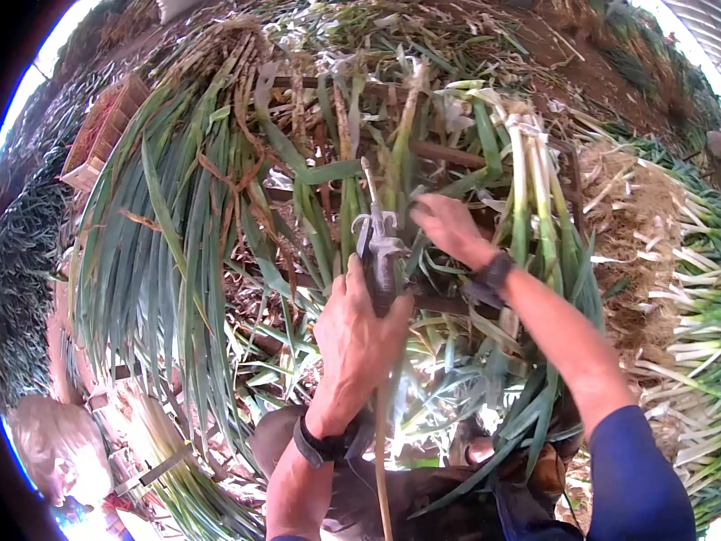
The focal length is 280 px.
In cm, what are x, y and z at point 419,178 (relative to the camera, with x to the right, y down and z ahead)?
(18.2, -29.6, 83.8)

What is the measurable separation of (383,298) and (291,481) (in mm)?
244

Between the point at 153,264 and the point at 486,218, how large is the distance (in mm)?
1013

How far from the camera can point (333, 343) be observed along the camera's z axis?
279mm

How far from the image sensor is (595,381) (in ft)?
0.67

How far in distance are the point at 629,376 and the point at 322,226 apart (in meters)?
0.99

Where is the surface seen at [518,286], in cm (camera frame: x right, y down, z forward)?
(19.8, 2.1, 30.9)

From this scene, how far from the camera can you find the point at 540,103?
1.02 meters

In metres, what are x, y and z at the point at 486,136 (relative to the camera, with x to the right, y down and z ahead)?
(0.294, -0.330, 0.564)

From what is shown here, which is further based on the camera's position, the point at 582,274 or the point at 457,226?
the point at 582,274

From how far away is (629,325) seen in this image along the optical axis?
0.58 metres

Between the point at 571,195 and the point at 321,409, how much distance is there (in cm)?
74.4

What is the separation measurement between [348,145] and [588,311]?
2.206 feet

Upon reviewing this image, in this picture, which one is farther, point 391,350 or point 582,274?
point 582,274

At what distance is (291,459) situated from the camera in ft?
0.82

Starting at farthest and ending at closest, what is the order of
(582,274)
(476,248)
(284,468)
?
1. (582,274)
2. (476,248)
3. (284,468)

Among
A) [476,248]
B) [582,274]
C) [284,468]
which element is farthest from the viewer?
[582,274]

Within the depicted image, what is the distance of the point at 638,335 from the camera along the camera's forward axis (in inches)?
21.13

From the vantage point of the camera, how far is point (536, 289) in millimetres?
292

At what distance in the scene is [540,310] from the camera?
0.29m

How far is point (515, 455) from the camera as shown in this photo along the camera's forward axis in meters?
0.39

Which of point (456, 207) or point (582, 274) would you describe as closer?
point (456, 207)

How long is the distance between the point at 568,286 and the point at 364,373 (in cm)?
51.0
